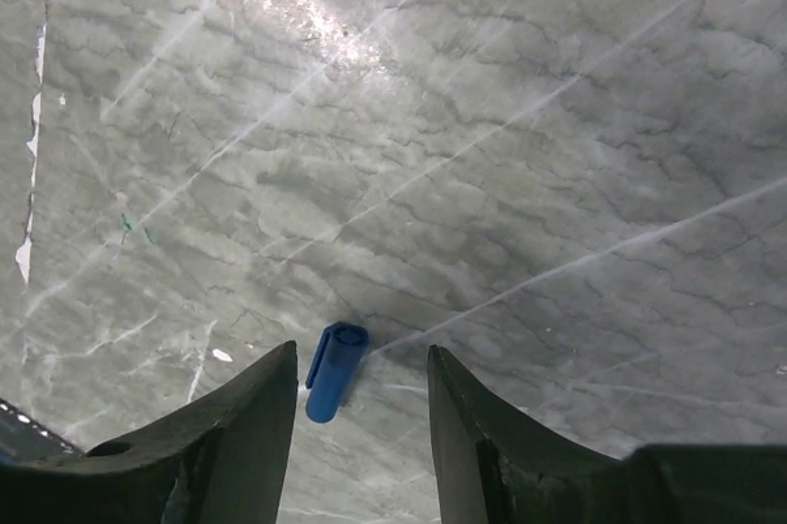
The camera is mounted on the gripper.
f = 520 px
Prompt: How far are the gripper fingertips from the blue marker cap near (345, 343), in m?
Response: 0.009 m

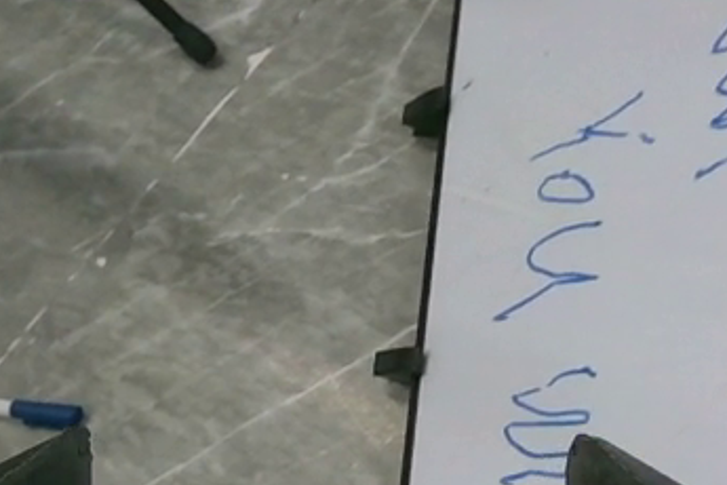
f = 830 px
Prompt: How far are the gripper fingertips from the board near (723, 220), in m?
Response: 0.225 m

